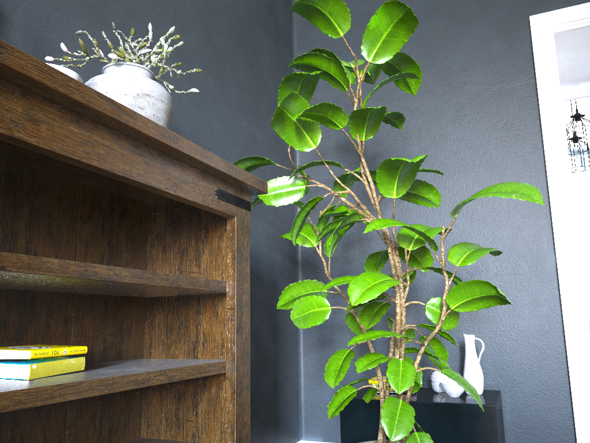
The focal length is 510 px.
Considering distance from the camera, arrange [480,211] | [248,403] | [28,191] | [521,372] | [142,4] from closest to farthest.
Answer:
[28,191]
[248,403]
[142,4]
[521,372]
[480,211]

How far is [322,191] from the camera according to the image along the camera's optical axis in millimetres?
3036

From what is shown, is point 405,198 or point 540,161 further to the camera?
point 540,161

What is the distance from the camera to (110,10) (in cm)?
174

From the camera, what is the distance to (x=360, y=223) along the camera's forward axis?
2910 millimetres

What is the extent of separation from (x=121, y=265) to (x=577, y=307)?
79.8 inches

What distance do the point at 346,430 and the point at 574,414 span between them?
1048mm

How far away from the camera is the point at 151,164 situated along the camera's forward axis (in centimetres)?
120

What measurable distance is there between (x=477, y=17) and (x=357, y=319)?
6.44ft

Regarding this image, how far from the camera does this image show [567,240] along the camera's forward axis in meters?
2.44

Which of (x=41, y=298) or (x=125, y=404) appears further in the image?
(x=125, y=404)

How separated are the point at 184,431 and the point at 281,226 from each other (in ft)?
4.81

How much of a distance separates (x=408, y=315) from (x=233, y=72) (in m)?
1.54

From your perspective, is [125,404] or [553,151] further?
[553,151]

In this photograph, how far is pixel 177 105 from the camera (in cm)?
205

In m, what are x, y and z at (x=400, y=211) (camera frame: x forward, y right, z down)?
(2.83, 0.58, -0.10)

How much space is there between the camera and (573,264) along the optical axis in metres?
2.41

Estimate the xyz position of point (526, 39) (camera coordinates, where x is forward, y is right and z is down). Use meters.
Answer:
(2.70, 1.23, -1.00)

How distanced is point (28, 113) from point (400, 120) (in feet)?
4.87

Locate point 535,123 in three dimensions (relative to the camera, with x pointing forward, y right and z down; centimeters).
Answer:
(262, 123, -54)

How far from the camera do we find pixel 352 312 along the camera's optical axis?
72.0 inches

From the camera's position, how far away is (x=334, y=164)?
185cm

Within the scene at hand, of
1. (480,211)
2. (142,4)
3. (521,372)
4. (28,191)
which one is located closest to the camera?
(28,191)
